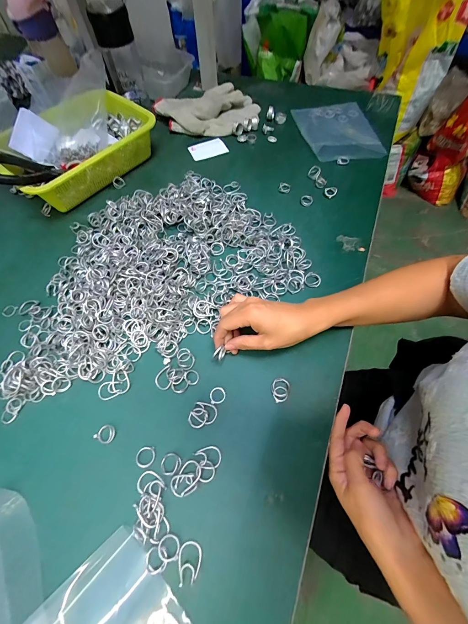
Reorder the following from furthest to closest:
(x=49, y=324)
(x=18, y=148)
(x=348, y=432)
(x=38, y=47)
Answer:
(x=38, y=47)
(x=18, y=148)
(x=49, y=324)
(x=348, y=432)

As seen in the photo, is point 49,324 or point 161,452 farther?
point 49,324

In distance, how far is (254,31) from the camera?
4.666 feet

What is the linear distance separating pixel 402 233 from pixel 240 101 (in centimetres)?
121.3

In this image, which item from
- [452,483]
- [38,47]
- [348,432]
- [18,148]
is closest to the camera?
[452,483]

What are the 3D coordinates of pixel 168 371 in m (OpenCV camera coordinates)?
(-0.084, 0.076, 0.344)

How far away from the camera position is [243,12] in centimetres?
142.4

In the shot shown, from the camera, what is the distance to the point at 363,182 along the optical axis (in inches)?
19.54

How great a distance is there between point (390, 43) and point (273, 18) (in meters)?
0.68

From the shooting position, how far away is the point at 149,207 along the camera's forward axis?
0.46m

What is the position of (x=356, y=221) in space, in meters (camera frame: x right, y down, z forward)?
(0.206, -0.151, 0.449)

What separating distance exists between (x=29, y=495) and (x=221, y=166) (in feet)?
1.95

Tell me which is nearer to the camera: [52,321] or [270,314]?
[270,314]

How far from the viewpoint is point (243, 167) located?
1.781 ft

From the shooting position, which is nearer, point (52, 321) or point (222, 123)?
point (52, 321)

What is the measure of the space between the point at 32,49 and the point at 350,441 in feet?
3.05

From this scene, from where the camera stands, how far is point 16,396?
337mm

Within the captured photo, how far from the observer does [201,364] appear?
34.8 cm

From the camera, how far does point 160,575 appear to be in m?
0.26

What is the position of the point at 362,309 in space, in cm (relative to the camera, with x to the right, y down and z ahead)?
(15.5, -0.4, 32.3)

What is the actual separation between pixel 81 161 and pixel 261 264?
15.18 inches

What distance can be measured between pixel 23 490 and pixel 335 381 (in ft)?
1.24

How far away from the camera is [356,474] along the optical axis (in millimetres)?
269
